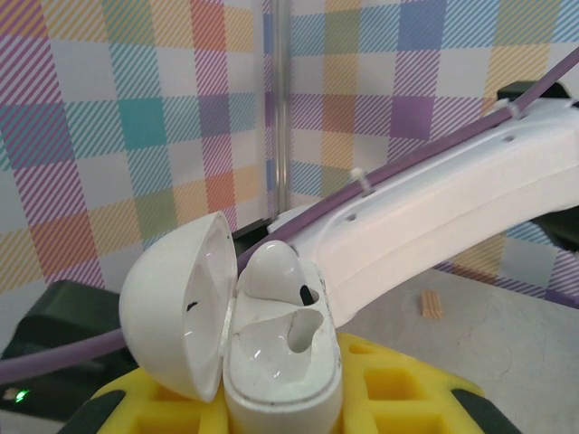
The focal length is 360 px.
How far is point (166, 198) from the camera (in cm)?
72.4
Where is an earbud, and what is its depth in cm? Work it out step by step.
Position in the image: (276, 278)
Edge pixels: (247, 266), (304, 276)
Span in the image = sqrt((304 - 247)^2 + (276 - 266)^2) = 58 px
Actual span: about 1.3 cm
Distance from the camera = focal length * actual span / span in the image = 360 * 1.3 / 58 = 8.1 cm
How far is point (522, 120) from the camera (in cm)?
19.1
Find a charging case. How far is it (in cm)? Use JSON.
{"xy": [195, 327], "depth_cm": 5.8}
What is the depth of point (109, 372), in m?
0.181
